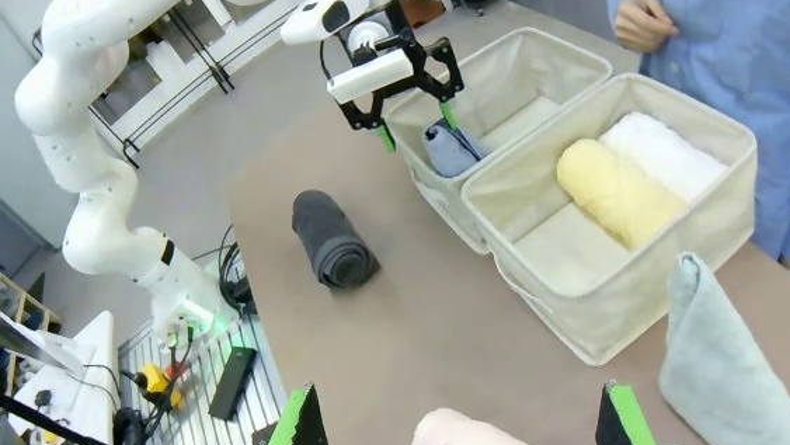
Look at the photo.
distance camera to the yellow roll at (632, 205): 55.2 centimeters
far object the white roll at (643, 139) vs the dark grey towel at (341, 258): The dark grey towel
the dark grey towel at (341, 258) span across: 7.5 centimeters
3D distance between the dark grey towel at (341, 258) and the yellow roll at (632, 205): 38.6 centimeters
